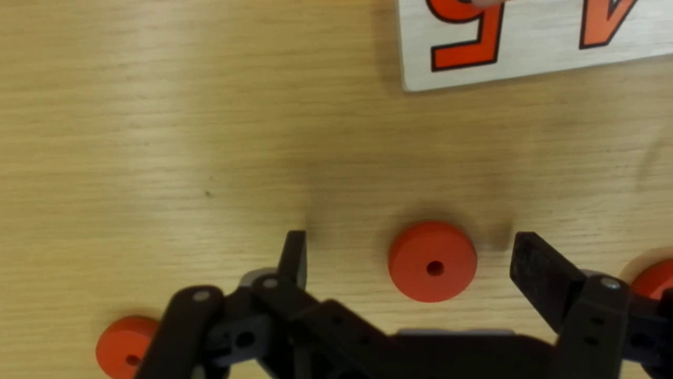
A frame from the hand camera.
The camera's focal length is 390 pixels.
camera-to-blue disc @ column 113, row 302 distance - Not found.
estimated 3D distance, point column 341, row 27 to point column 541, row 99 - 7.8 cm.
